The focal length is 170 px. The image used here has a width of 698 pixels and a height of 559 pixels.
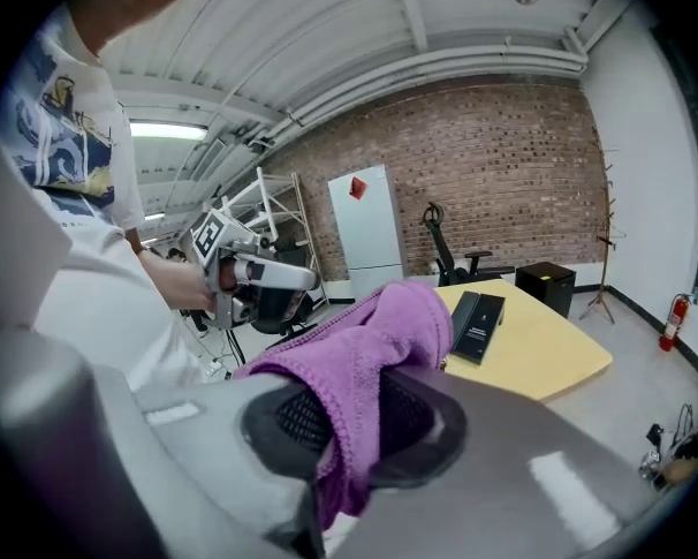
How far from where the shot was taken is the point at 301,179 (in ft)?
6.823

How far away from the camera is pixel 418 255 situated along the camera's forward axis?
1.807m

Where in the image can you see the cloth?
[363, 353]

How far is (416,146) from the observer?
1425 mm

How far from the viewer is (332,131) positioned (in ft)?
5.555

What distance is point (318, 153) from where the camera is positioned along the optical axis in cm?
186.3

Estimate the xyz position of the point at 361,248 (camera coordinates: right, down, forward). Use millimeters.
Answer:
(101, -261, 1447)

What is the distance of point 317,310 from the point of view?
2384mm

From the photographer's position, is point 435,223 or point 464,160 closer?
point 435,223

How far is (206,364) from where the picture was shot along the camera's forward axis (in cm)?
159.7

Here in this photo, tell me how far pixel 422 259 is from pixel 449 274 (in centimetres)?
77.0

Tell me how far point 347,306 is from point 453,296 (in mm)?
1824

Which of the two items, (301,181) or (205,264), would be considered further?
(301,181)

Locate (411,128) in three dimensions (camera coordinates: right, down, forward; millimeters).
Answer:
(619, -1524, 1367)

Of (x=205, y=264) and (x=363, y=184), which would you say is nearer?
(x=205, y=264)

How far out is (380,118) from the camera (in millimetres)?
1438

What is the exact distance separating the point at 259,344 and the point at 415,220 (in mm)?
2206

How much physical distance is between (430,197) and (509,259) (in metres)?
1.042
